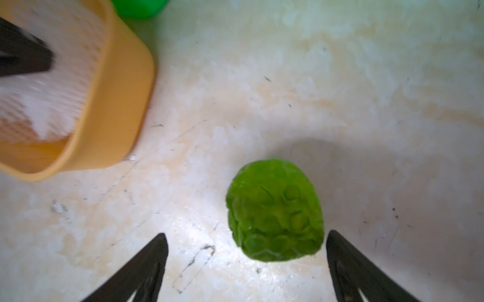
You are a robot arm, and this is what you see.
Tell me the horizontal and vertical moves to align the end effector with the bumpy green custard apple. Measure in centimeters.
right 1.1 and up 1.1
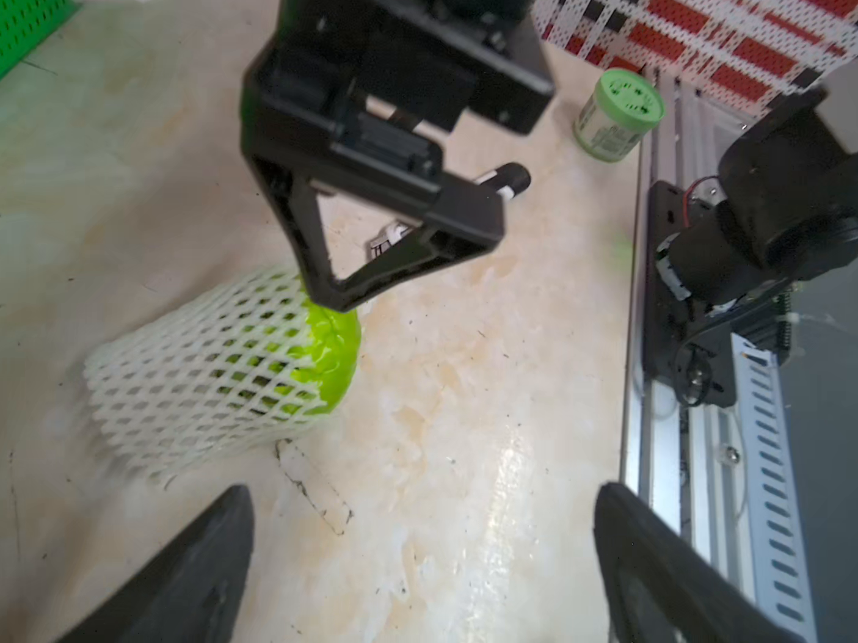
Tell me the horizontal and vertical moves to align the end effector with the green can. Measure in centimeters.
right 17.9 and up 4.2
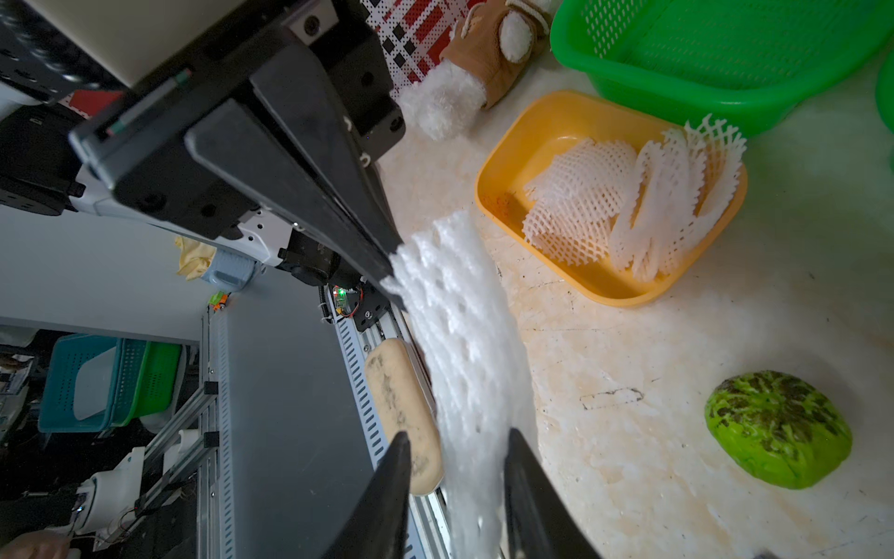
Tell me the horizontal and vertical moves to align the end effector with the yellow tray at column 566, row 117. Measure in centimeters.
right 14.0 and up 7.7
